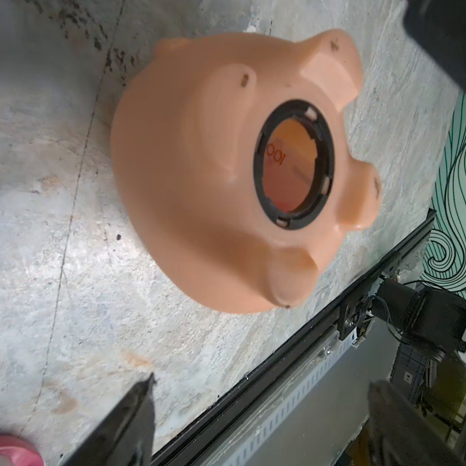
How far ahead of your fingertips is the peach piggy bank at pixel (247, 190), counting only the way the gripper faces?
30 millimeters

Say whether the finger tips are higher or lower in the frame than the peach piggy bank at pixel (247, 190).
lower

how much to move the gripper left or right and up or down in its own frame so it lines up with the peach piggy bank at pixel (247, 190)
left by 5 millimeters, up by 51 millimeters

